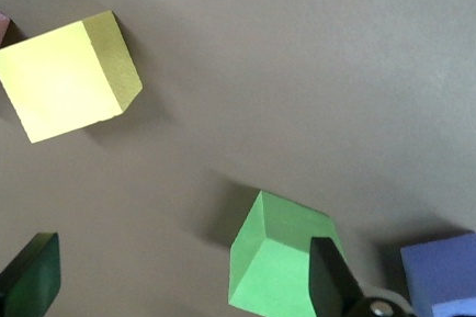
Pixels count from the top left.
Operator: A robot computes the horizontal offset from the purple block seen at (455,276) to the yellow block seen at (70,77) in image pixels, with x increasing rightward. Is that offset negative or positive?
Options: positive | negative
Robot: negative
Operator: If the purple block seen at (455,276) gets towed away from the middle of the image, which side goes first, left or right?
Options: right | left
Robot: right
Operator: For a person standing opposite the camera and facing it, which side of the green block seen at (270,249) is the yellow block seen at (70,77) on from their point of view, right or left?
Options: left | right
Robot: right
